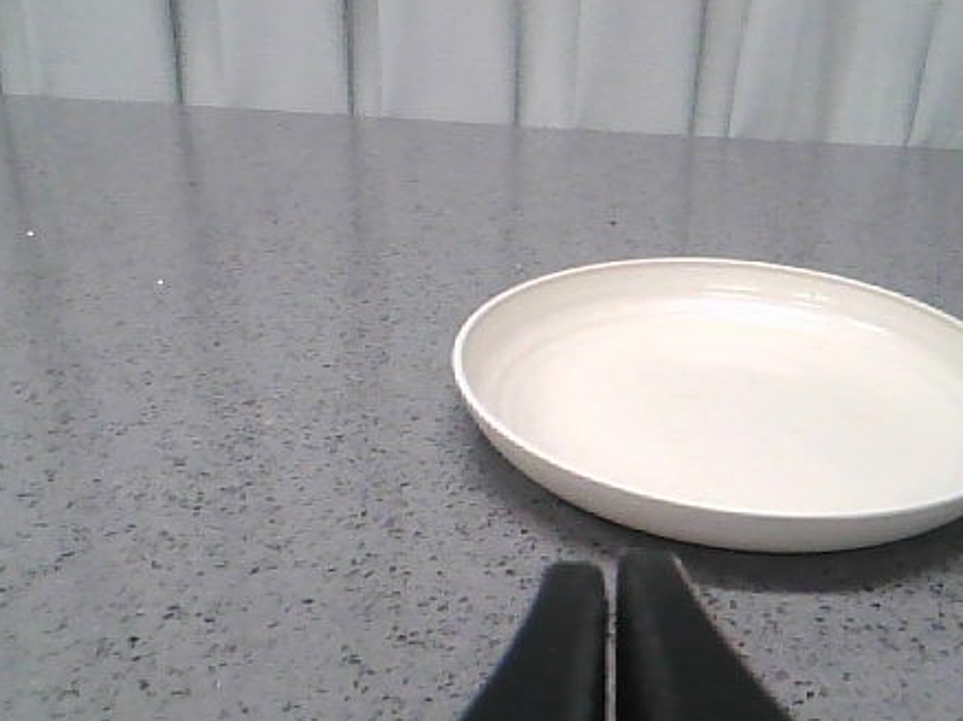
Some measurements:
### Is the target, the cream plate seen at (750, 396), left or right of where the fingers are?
Looks like right.

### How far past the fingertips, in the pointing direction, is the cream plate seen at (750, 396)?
Approx. 0.261 m.

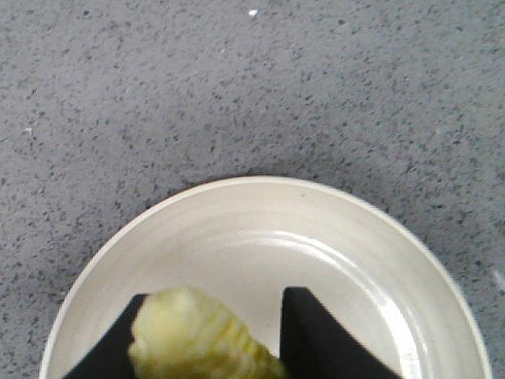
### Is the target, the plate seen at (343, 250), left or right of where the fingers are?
Looks like right.

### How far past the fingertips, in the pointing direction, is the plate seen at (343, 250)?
Approx. 0.117 m.

